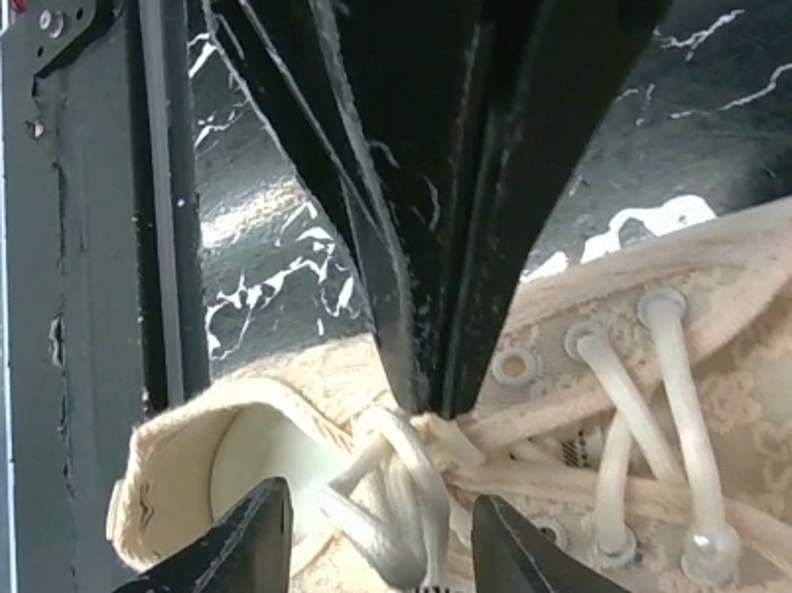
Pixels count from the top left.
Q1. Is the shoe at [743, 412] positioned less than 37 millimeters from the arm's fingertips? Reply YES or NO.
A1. NO.

